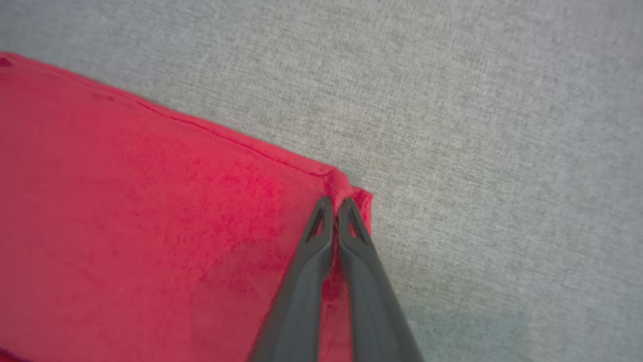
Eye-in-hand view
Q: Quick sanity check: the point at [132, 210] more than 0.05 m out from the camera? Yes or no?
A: Yes
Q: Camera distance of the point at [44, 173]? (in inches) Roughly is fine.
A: ~4 in
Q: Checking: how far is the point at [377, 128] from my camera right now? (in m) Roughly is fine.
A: ~0.11 m
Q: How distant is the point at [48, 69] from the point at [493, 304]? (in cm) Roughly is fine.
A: ~23 cm
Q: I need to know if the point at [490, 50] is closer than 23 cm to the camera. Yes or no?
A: Yes
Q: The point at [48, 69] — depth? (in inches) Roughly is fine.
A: ~5 in
